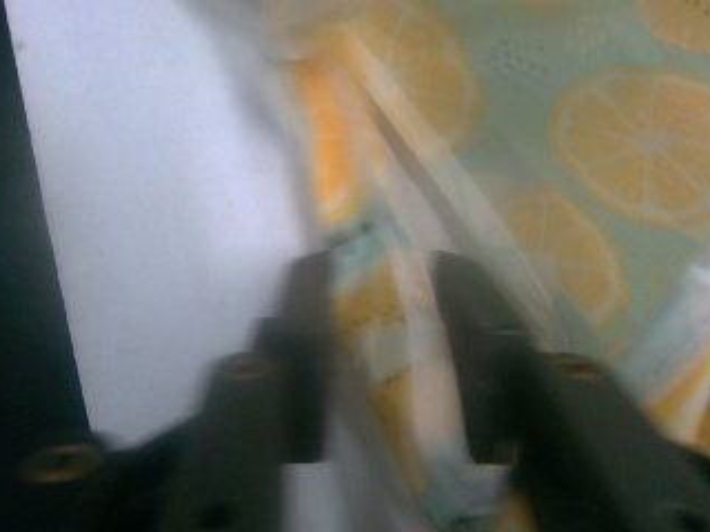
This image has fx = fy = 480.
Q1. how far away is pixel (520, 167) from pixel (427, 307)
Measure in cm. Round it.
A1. Approx. 5cm.

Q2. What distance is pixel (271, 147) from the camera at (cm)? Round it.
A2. Approx. 11cm.

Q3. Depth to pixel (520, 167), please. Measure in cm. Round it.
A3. Approx. 12cm.

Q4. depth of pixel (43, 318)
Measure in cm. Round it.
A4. Approx. 9cm.

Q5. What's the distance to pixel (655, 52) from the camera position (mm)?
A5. Approx. 131mm.

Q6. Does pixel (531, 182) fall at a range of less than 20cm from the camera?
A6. Yes.

